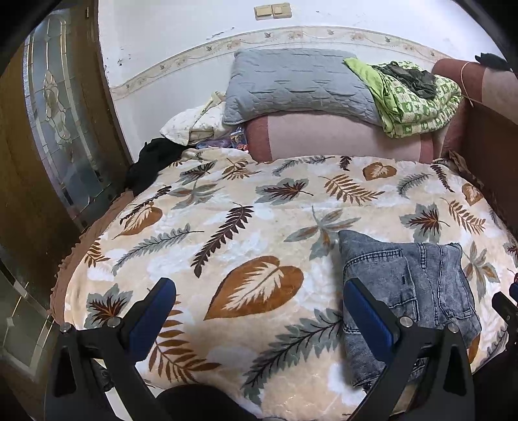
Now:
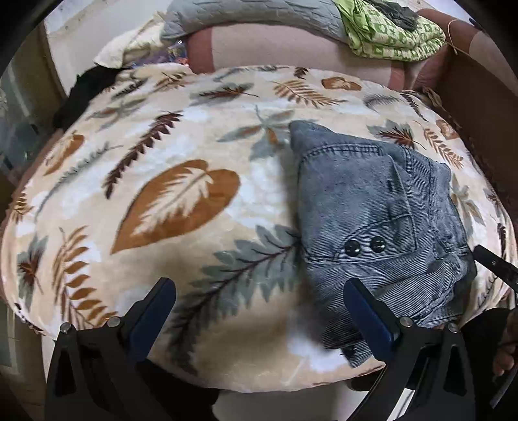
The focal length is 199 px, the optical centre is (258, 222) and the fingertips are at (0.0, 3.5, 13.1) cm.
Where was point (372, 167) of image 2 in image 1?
[392, 269]
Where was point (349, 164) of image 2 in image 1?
[377, 268]
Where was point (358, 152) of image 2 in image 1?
[384, 256]
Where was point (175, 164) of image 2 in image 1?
[253, 258]
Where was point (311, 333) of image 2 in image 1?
[344, 378]
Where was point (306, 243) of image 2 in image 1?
[345, 321]
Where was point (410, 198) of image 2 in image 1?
[417, 286]
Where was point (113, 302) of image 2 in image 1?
[204, 352]
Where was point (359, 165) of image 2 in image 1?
[383, 269]
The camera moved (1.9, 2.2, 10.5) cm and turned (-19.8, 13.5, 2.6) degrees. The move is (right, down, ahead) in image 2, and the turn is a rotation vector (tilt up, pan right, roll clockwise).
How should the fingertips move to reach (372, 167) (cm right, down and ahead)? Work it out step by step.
Same point in image 1: (392, 269)
Lens distortion: too large to triangulate
Depth by eye ~ 15.8 cm
Right of the camera ~ 10.6 cm
Down from the camera ~ -5.1 cm
Offset = (right, down, depth) - fingertips = (10.6, -5.1, 15.8) - (0.0, 3.5, 13.1) = (10.6, -8.6, 2.7) cm
Is that point where the fingertips would close? no
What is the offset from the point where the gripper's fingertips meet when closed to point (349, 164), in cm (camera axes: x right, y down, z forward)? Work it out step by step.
Same point in image 1: (377, 268)
Lens distortion: too large to triangulate
Depth by eye ~ 16.4 cm
Right of the camera ~ 8.4 cm
Down from the camera ~ -5.3 cm
Offset = (right, down, depth) - fingertips = (8.4, -5.3, 16.4) - (0.0, 3.5, 13.1) = (8.4, -8.8, 3.3) cm
Is that point where the fingertips would close? no
